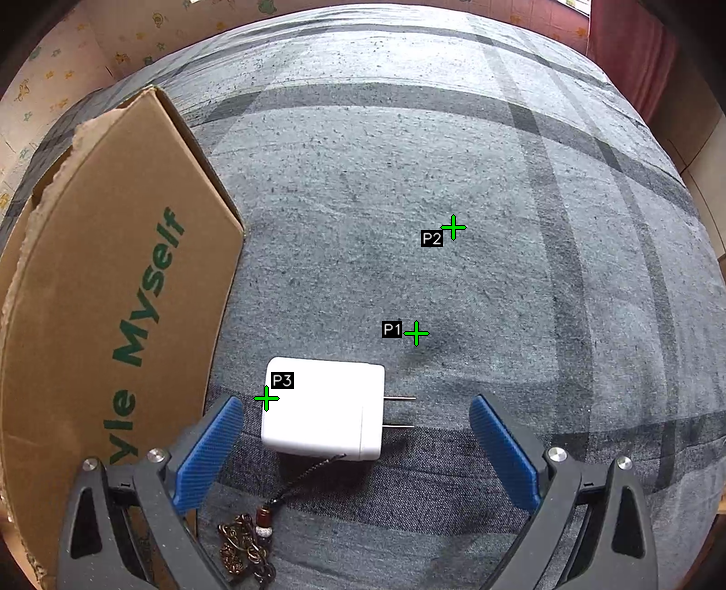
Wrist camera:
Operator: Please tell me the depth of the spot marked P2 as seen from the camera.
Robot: 15.0 cm
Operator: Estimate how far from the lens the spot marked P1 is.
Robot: 13.4 cm
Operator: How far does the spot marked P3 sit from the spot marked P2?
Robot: 13.3 cm
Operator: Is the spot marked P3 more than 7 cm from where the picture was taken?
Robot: yes
